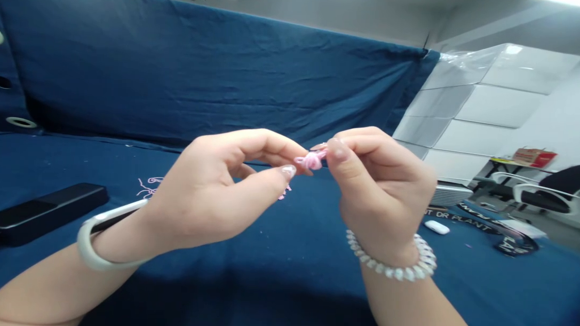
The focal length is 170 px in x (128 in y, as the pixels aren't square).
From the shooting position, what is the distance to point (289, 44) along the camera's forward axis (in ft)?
1.676

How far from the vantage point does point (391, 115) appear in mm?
729

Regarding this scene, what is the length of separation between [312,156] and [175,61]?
700 millimetres

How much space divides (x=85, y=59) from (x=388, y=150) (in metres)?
0.973

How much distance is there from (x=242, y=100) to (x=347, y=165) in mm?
611

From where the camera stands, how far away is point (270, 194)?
0.081 metres

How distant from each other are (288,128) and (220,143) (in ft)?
2.055

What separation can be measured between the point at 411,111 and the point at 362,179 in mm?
778

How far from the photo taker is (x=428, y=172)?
0.110 m

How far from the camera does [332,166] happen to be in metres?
0.113

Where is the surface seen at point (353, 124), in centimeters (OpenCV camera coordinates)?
(26.3, -21.7, 72.3)

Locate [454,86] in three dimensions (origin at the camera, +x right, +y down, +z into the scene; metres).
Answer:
(0.503, -0.315, 0.552)

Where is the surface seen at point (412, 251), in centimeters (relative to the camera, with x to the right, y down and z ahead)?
(8.5, 8.3, 13.9)

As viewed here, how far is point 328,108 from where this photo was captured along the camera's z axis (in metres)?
0.670

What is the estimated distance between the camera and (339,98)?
650mm

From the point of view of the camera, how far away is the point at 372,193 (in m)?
0.107

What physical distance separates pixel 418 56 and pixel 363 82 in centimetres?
18.8

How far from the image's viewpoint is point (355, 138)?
0.369 ft
